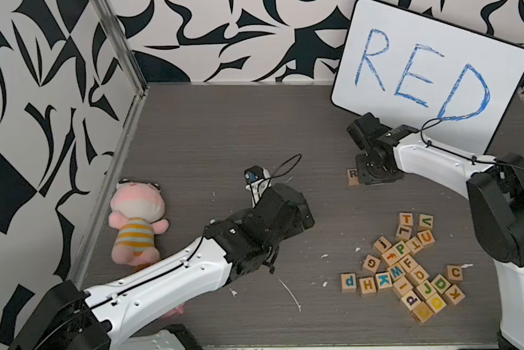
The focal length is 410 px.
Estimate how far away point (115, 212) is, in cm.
87.5
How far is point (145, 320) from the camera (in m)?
0.476
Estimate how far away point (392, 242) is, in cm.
89.5
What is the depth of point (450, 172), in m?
0.614
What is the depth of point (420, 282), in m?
0.839
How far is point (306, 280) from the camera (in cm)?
86.7
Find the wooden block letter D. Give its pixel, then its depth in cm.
(440, 283), 83.6 cm
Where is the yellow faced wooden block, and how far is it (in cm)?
(421, 311), 80.4 cm
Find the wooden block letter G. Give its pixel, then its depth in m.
(370, 264), 0.859 m
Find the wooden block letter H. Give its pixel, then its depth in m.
(367, 284), 0.835 m
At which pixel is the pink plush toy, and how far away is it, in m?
(138, 208), 0.893 m
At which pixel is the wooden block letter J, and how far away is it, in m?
(427, 289), 0.831 m
